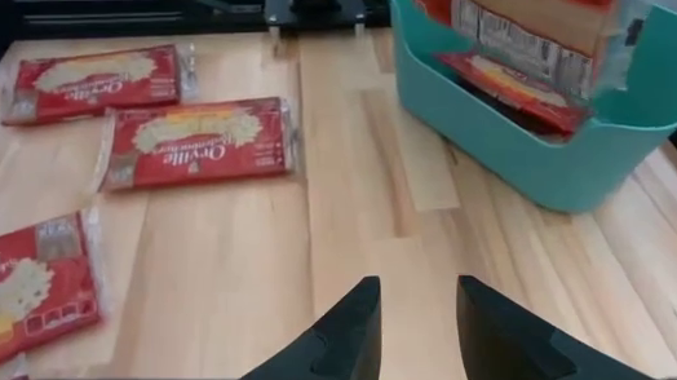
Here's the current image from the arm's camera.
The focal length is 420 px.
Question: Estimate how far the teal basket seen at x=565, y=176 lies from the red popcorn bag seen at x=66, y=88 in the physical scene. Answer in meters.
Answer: about 0.490 meters

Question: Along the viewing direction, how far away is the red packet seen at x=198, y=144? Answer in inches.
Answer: about 15.2 inches

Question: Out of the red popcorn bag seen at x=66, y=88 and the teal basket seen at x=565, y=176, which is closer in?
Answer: the teal basket

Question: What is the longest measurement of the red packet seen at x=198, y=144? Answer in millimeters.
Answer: about 176 millimeters

